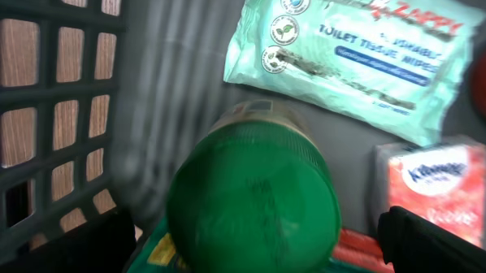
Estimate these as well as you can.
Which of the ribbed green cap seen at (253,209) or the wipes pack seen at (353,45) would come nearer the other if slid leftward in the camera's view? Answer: the wipes pack
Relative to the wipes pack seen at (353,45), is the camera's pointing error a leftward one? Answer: yes
